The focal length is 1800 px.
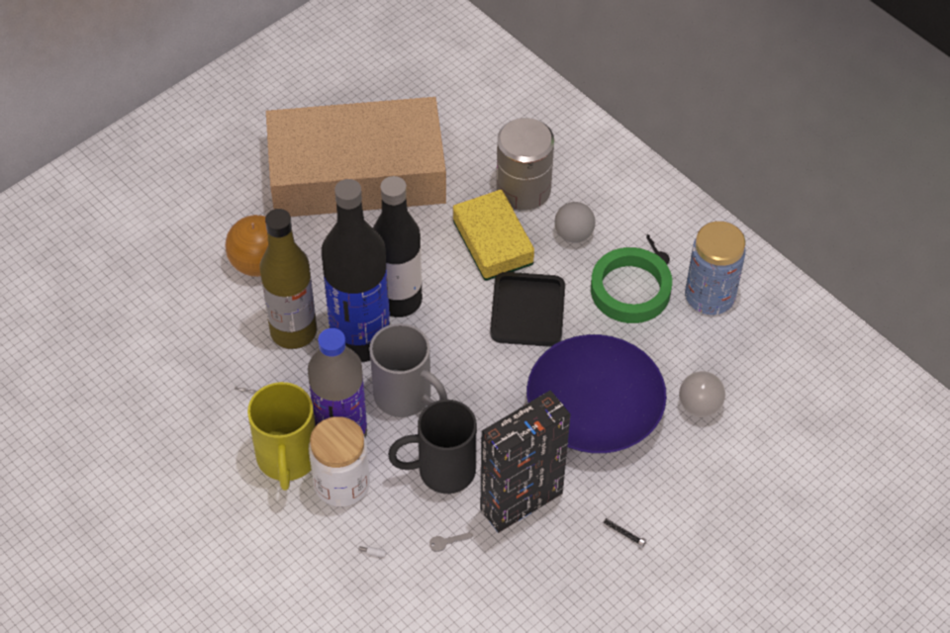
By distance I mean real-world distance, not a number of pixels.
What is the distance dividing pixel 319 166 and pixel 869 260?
1.246m

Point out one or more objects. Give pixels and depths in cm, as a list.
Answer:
- jar [339,461]: 205.7 cm
- bolt [625,532]: 211.7 cm

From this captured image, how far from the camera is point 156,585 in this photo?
2.085 metres

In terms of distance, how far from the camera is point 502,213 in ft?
7.711

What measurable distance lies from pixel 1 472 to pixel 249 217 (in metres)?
0.443

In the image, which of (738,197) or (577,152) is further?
(738,197)

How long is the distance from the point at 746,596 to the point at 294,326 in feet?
2.093

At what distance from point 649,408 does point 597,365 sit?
9.1 cm

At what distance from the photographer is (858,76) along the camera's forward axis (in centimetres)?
344.7

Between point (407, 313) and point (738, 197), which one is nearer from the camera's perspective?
point (407, 313)

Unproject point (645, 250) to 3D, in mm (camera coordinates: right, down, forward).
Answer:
(221, -85, 2330)

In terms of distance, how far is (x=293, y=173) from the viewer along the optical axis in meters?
2.341

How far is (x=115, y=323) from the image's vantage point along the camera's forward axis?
90.16 inches

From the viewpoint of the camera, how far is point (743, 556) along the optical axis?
2.110 m

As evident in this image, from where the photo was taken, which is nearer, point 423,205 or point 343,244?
point 343,244

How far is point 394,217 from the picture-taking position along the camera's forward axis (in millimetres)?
2148

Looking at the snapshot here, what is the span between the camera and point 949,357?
308.6 centimetres

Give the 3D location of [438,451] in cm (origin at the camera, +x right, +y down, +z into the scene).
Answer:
(-4.2, 15.5, 207.3)
